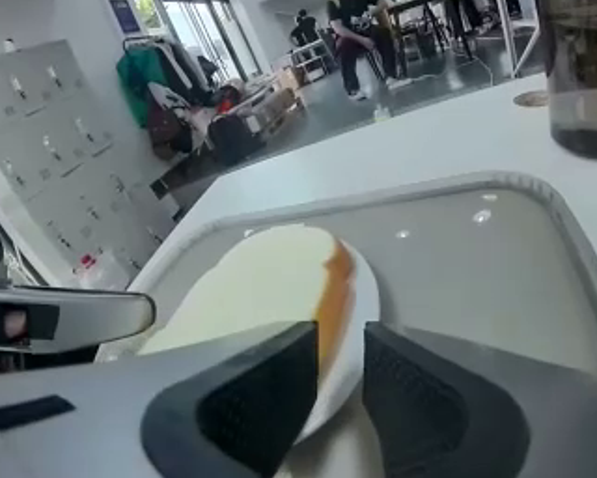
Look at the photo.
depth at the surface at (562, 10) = 4 inches
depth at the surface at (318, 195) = 11 inches
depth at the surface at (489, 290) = 5 inches
